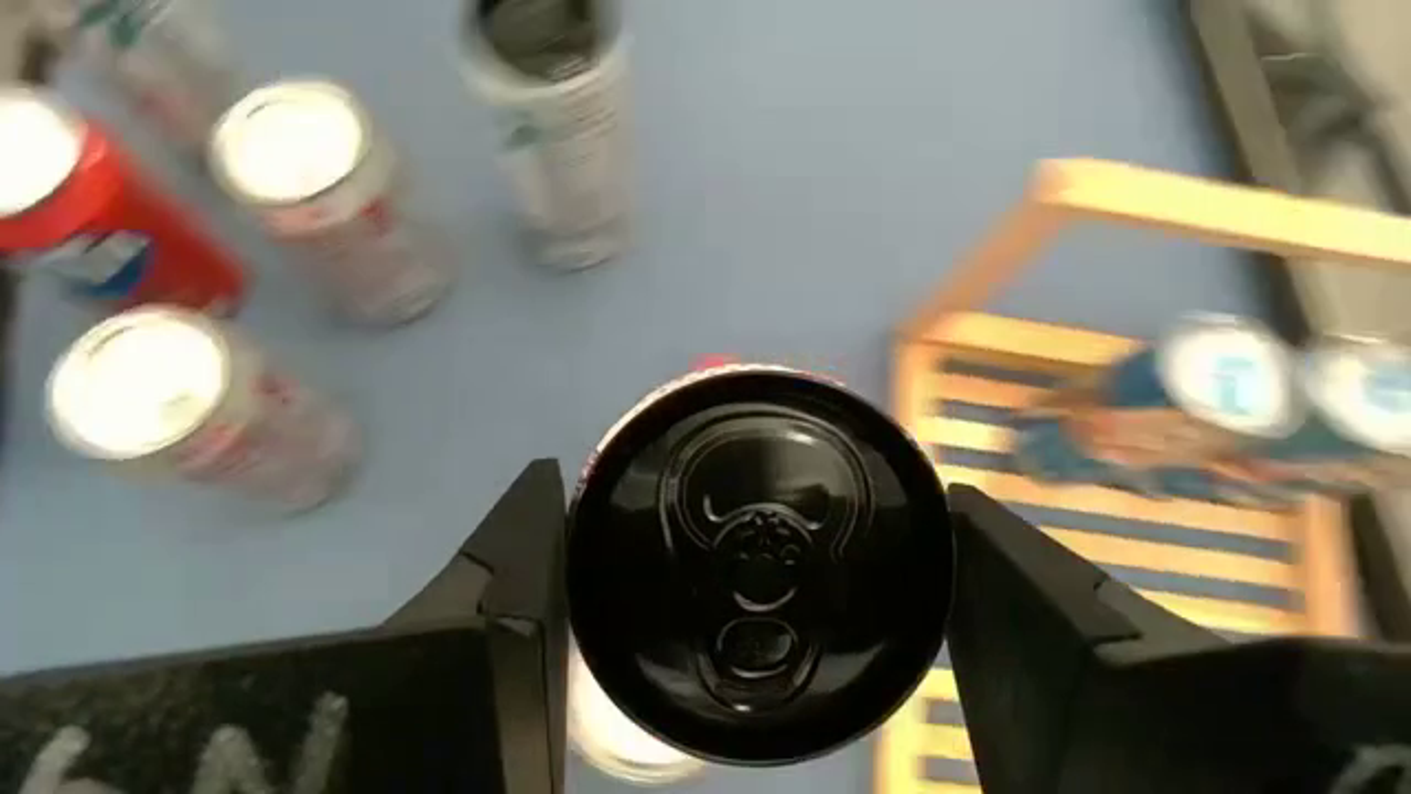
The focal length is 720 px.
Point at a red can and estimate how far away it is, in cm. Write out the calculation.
Pixel: (95, 230)
Opposite edges: (49, 269), (143, 173)
Span in the image = sqrt((143 - 49)^2 + (269 - 173)^2) = 134 px
Physical span: about 5.3 cm
Distance from the camera = focal length * physical span / span in the image = 720 * 5.3 / 134 = 28.5 cm
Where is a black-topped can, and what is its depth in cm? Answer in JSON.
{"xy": [761, 548], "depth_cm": 10.0}
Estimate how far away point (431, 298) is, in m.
0.39
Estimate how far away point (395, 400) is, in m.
0.38
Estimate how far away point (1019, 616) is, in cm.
8.7
